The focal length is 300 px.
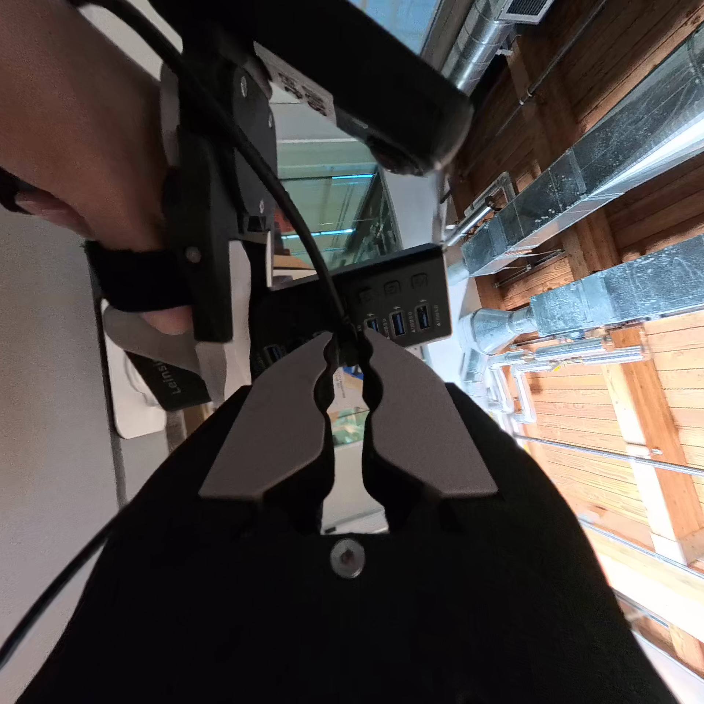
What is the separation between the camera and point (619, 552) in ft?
7.26

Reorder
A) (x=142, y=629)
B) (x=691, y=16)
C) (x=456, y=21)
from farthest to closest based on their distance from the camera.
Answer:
(x=456, y=21)
(x=691, y=16)
(x=142, y=629)

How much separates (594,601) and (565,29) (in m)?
3.60

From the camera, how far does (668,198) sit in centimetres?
185.2

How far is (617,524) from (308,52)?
11.873ft

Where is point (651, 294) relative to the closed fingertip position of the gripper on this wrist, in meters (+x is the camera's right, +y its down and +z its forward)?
(1.542, -0.288, 1.377)

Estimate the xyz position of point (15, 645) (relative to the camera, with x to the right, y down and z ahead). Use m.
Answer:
(-0.272, 0.237, 0.238)

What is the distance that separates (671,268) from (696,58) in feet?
2.67

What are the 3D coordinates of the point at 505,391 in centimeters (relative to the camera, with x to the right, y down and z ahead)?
(142.8, 36.3, 274.8)

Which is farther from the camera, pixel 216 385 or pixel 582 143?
pixel 582 143

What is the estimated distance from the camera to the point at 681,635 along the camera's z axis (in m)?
1.84

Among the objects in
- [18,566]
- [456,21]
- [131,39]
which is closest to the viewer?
[18,566]

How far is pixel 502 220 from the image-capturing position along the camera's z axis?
7.385 feet

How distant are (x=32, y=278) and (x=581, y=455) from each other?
3660mm

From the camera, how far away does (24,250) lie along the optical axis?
12.78 inches

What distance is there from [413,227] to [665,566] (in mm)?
3366

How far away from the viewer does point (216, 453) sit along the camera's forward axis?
0.240 feet

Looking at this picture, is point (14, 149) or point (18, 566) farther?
point (18, 566)

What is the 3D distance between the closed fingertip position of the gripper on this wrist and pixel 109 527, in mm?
343

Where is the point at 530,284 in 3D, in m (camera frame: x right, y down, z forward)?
(1.796, -0.682, 2.980)

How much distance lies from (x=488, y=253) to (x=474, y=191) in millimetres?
1450

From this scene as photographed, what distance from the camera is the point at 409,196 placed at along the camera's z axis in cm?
329.5

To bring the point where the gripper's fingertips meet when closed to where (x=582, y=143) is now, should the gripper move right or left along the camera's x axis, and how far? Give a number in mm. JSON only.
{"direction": "right", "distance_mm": 1258}

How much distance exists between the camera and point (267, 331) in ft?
0.49

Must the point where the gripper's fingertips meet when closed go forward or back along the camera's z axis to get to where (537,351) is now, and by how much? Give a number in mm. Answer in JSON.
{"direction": "forward", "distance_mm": 2084}

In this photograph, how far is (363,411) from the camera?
4.89 m

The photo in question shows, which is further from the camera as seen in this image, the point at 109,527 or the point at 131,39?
the point at 131,39
